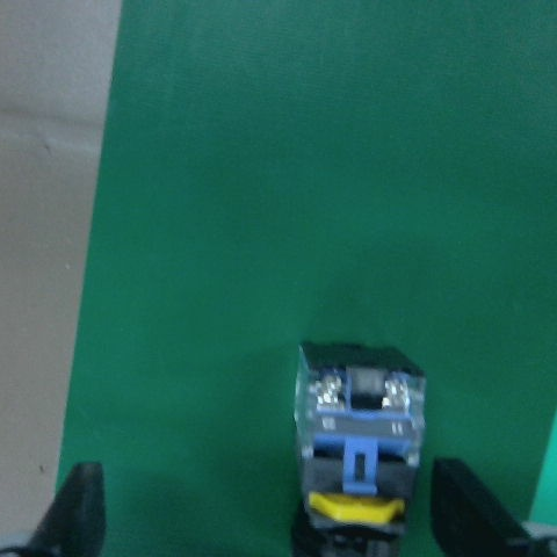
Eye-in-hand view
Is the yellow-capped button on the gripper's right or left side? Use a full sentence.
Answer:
With respect to the fingers, the yellow-capped button is located on the right.
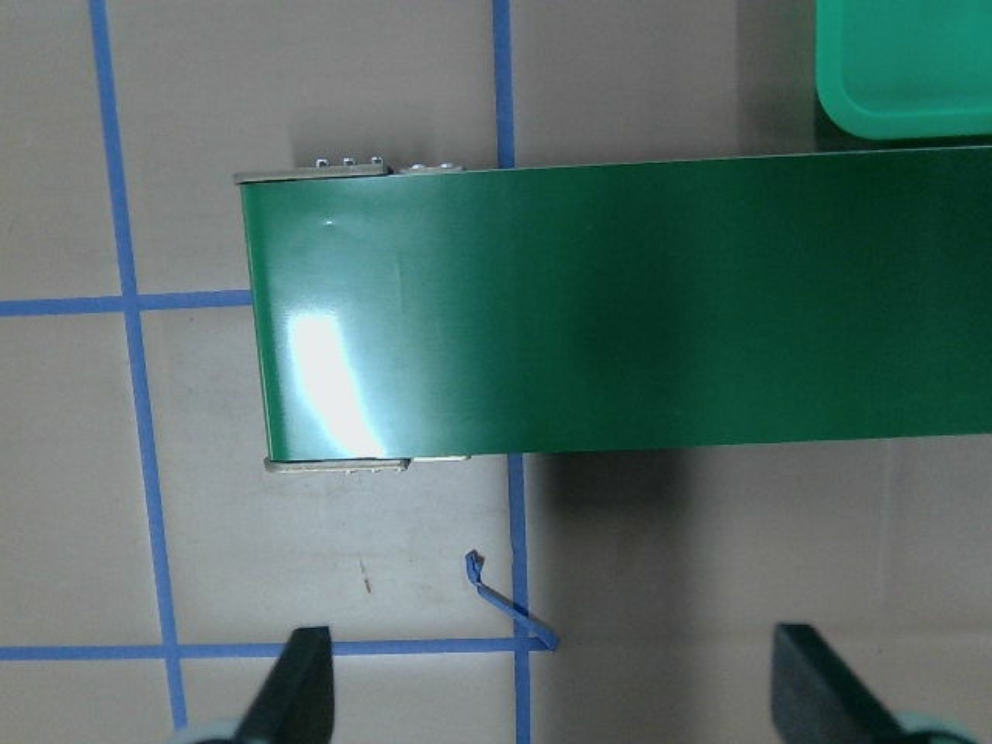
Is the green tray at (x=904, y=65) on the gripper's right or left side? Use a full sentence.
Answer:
With respect to the fingers, the green tray at (x=904, y=65) is located on the right.
